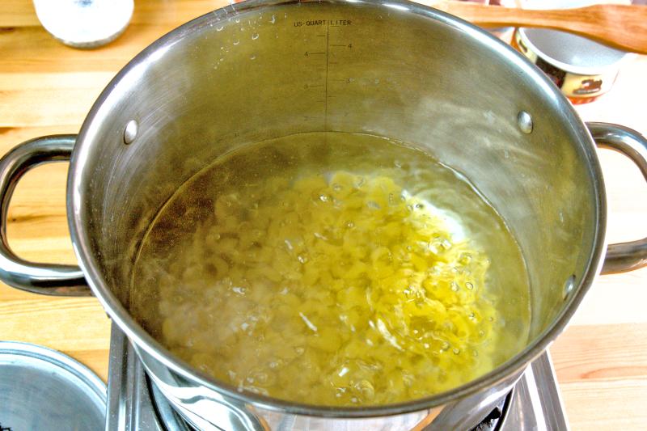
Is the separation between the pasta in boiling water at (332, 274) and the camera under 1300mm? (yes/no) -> yes
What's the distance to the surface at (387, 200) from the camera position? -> The camera is 611mm from the surface at (387, 200).
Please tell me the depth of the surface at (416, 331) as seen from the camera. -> That's 537mm.
